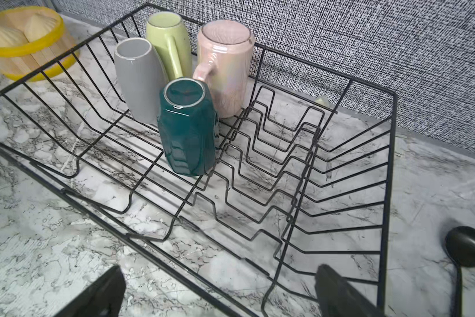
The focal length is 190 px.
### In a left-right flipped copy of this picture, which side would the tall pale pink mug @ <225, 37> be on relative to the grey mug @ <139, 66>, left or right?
left

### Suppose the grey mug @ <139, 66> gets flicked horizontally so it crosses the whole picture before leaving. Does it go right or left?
right

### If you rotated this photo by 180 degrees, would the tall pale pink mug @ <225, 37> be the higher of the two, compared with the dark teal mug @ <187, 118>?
no

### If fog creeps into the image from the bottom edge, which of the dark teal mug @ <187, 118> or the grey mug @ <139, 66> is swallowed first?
the dark teal mug

